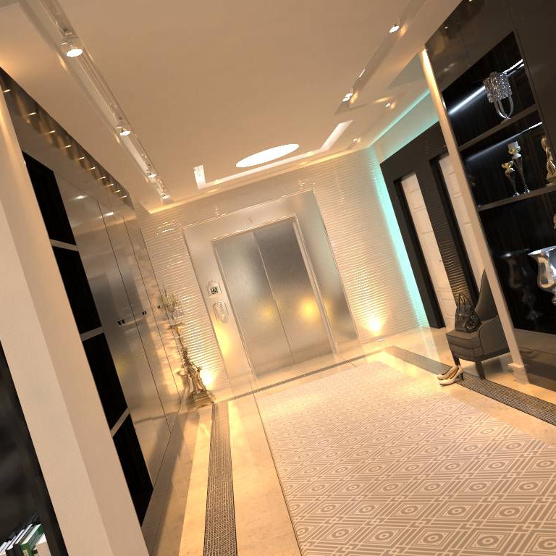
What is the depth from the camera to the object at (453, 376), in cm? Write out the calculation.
Opposite edges: (439, 381), (463, 370)
Actual size across the view ≈ 22.7 cm
Size in pixels = sqrt((463 - 439)^2 + (381 - 370)^2) = 26 px
Focal length ≈ 640 px
Distance from the camera = focal length * actual size / size in pixels = 640 * 22.7 / 26 = 558.8 cm
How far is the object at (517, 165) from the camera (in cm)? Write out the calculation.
Opposite edges: (508, 144), (519, 194)
Actual size across the view ≈ 36.0 cm
Size in pixels = sqrt((519 - 508)^2 + (194 - 144)^2) = 51 px
Distance from the camera = focal length * actual size / size in pixels = 640 * 36.0 / 51 = 451.8 cm
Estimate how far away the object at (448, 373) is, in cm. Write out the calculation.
Opposite edges: (437, 378), (458, 366)
Actual size across the view ≈ 21.5 cm
Size in pixels = sqrt((458 - 437)^2 + (378 - 366)^2) = 24 px
Distance from the camera = focal length * actual size / size in pixels = 640 * 21.5 / 24 = 573.3 cm
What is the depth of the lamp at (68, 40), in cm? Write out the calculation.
Opposite edges: (64, 29), (80, 55)
Actual size across the view ≈ 14.1 cm
Size in pixels = sqrt((80 - 64)^2 + (55 - 29)^2) = 31 px
Distance from the camera = focal length * actual size / size in pixels = 640 * 14.1 / 31 = 291.1 cm
